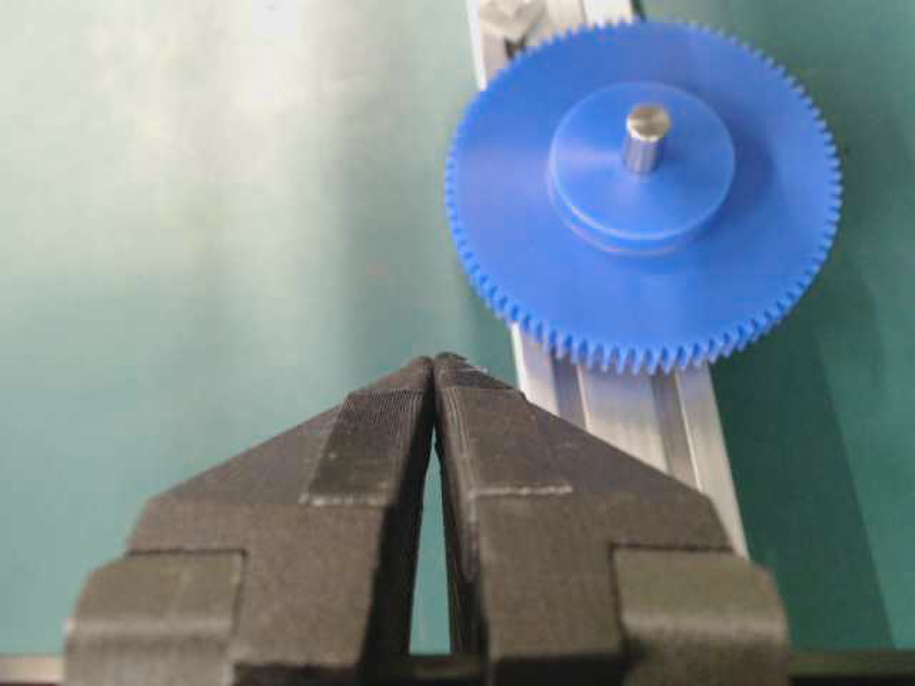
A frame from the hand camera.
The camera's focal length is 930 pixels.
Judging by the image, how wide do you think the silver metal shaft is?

0.4 inches

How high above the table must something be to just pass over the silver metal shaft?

3.2 inches

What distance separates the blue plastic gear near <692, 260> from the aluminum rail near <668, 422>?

2.1 inches

